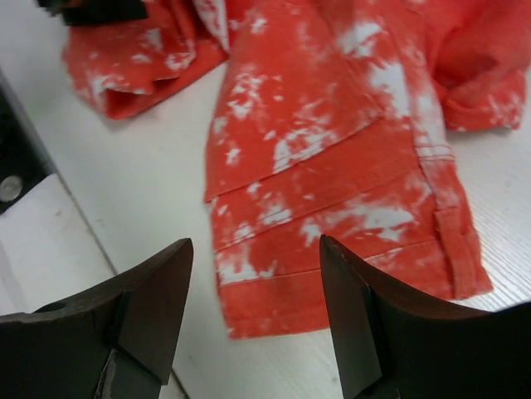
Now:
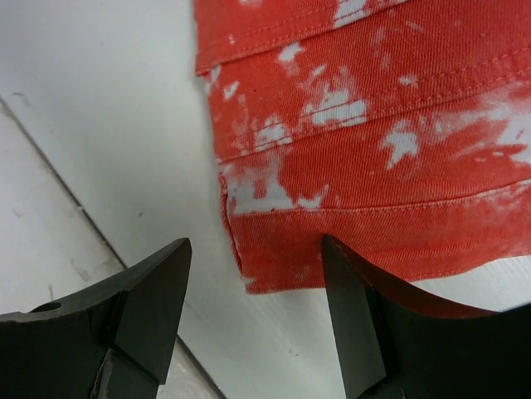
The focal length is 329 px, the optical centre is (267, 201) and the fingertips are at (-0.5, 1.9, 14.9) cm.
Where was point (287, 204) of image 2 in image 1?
[253, 275]
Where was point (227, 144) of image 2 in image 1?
[219, 240]
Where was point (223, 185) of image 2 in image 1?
[216, 267]
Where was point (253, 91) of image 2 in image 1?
[234, 209]
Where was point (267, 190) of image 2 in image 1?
[241, 268]
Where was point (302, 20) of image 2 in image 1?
[258, 170]
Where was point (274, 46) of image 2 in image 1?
[245, 184]
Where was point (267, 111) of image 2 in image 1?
[241, 219]
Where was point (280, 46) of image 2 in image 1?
[248, 184]
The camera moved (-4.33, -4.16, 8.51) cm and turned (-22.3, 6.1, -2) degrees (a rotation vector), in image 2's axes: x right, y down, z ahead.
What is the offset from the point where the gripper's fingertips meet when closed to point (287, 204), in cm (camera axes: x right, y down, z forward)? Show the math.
Match in image 1: (253, 275)
Lens distortion: small
Without the rotation = (253, 275) rotated by (22.3, -6.1, 2) degrees = (217, 144)
Shift in x = 217 − 287 = -70 px
Pixels from centre = 217 − 267 = -50 px
Depth = (focal length × move right − pixels from centre × move ahead) / shift = (329 × (-4.33) − (-50) × 8.51) / (-70) = (-1424.57 − (-425.5)) / (-70) = -999.07 / (-70) = 14.3 cm
Right of the camera = (x − centre x) × depth / focal length = (287 − 267) × 14.3 / 329 = 0.9 cm
Down from the camera = (y − centre y) × depth / focal length = (204 − 201) × 14.3 / 329 = 0.1 cm
From the fingertips = (right, down, depth) − fingertips = (0.9, 0.1, 14.3) − (-0.5, 1.9, 14.9) = (1.4, -1.8, -0.6) cm
Would the fingertips close on that exact spot? maybe
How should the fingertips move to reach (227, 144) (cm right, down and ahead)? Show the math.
Match in image 1: (219, 240)
Lens distortion: small
Without the rotation = (219, 240) rotated by (22.3, -6.1, 2) degrees = (181, 106)
Shift in x = 181 − 227 = -46 px
Pixels from centre = 181 − 267 = -86 px
Depth = (focal length × move right − pixels from centre × move ahead) / shift = (329 × (-4.33) − (-86) × 8.51) / (-46) = (-1424.57 − (-731.86)) / (-46) = -692.71 / (-46) = 15.1 cm
Right of the camera = (x − centre x) × depth / focal length = (227 − 267) × 15.1 / 329 = -1.8 cm
Down from the camera = (y − centre y) × depth / focal length = (144 − 201) × 15.1 / 329 = -2.6 cm
From the fingertips = (right, down, depth) − fingertips = (-1.8, -2.6, 15.1) − (-0.5, 1.9, 14.9) = (-1.3, -4.5, 0.2) cm
Would the fingertips close on that exact spot? no
